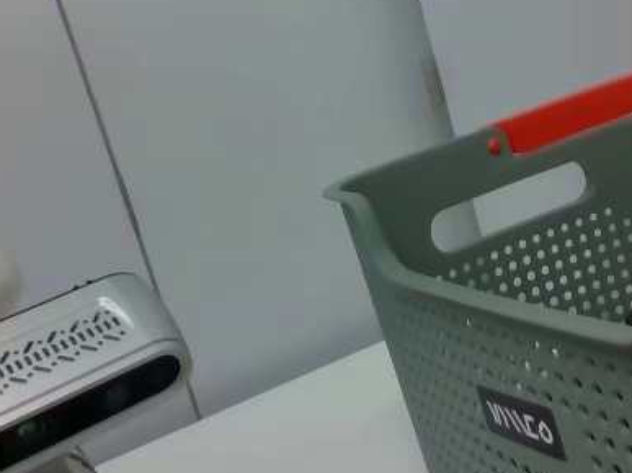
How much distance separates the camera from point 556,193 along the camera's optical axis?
2.655ft

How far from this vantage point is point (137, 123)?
817 mm

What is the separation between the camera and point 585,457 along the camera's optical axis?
0.38m

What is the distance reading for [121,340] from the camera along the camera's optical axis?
15.56 inches

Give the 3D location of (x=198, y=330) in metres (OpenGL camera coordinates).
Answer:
(-0.102, -0.081, -0.858)

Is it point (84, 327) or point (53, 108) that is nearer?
point (84, 327)

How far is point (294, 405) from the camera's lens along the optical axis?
0.81 metres

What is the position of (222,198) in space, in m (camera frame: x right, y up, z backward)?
(-0.080, 0.033, -0.851)

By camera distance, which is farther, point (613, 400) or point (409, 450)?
point (409, 450)

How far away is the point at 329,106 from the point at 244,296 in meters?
0.18

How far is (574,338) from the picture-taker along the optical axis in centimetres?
35.4

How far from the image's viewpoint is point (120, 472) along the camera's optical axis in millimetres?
784

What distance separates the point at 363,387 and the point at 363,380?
16 mm

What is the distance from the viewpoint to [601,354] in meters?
0.34

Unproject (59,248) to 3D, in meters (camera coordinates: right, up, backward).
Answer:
(-0.208, -0.010, -0.804)

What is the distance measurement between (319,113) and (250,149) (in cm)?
7.0

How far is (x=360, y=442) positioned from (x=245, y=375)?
19.8cm

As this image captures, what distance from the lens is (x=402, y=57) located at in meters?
0.89

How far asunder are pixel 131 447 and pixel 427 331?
438 millimetres

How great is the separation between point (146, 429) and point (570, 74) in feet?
1.49

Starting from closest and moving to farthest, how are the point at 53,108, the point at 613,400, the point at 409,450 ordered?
1. the point at 613,400
2. the point at 409,450
3. the point at 53,108

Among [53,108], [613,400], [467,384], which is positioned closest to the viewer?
[613,400]

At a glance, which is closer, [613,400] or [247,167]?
[613,400]
